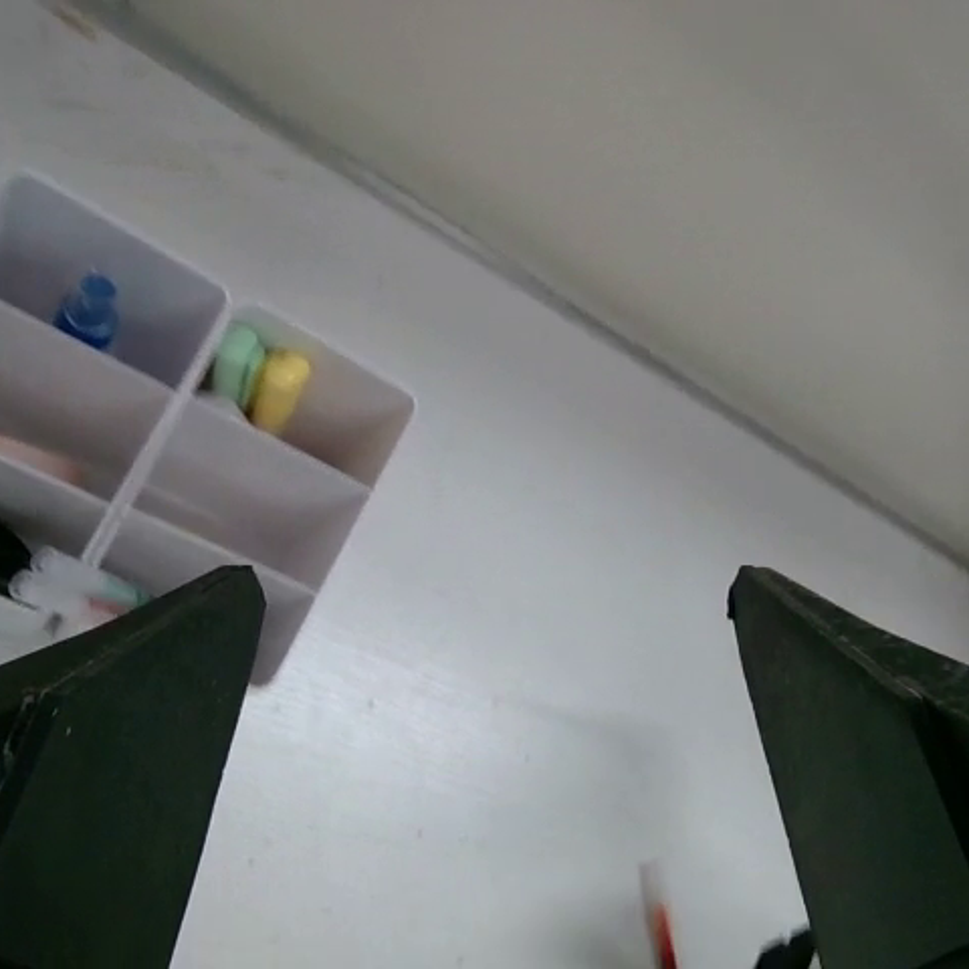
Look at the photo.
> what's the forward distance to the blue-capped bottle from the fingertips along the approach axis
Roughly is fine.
Approximately 7 in
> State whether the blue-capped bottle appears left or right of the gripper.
Left
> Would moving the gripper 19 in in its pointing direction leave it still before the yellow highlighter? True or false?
False
